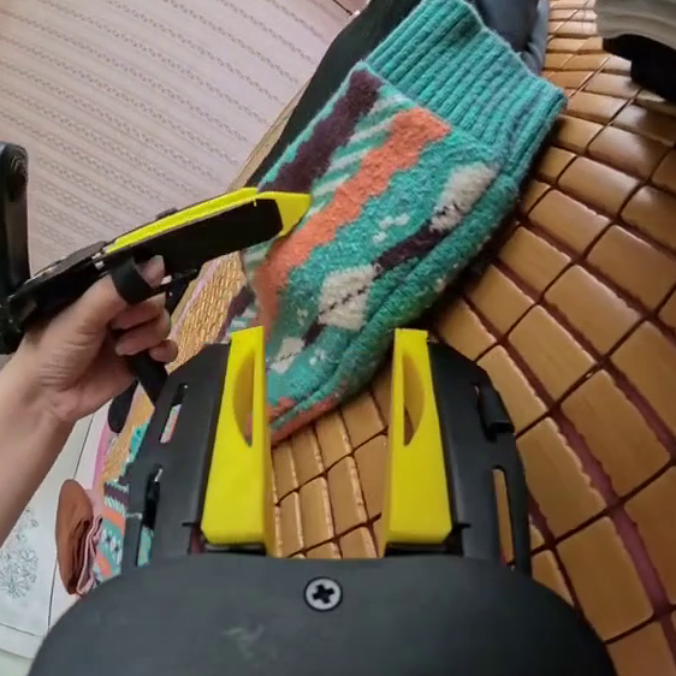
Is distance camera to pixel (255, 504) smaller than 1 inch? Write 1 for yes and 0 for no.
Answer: 0
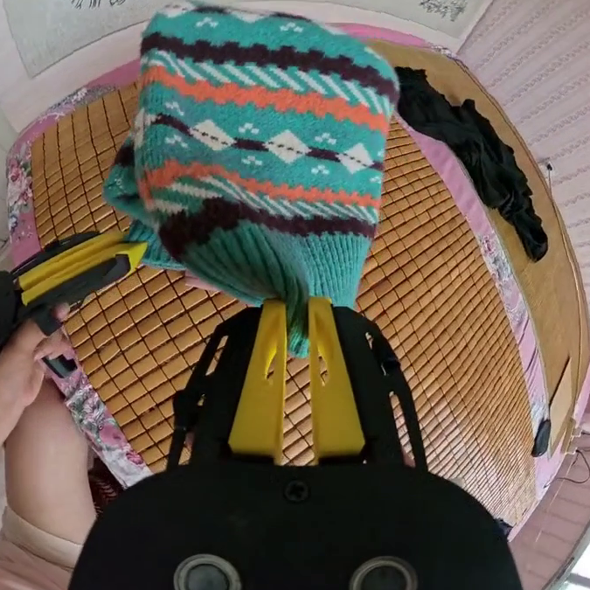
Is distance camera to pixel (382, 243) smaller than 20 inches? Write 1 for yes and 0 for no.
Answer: 1
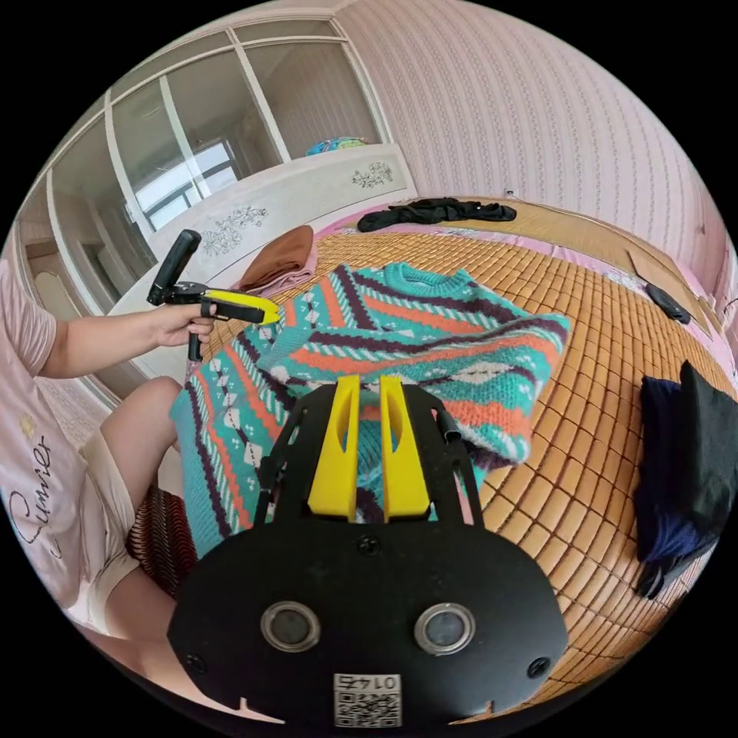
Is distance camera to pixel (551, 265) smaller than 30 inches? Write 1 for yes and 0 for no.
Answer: 1
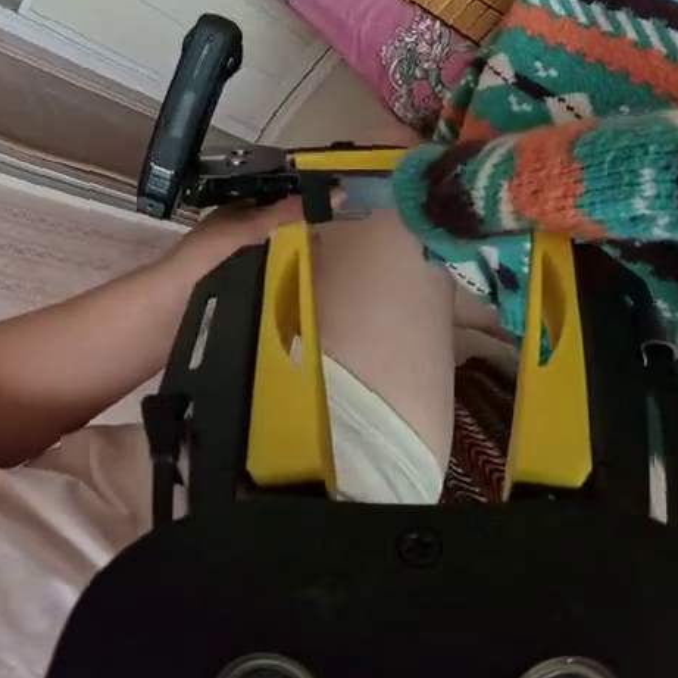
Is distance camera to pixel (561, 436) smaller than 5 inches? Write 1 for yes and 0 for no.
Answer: 1
